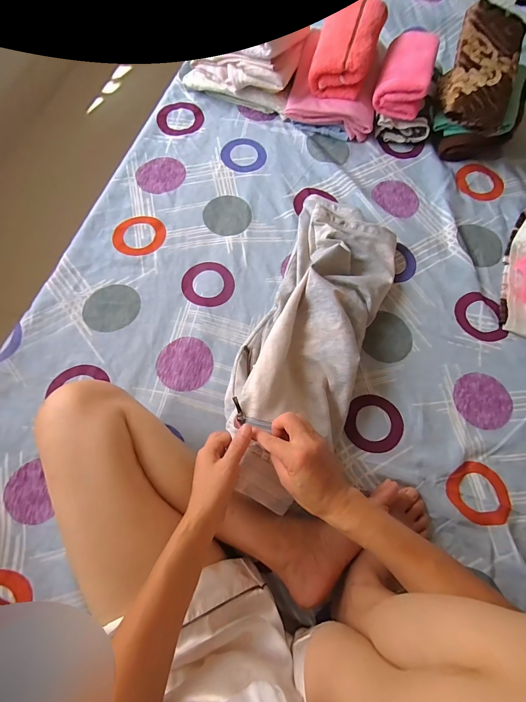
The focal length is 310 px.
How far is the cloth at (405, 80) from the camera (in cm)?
61.3
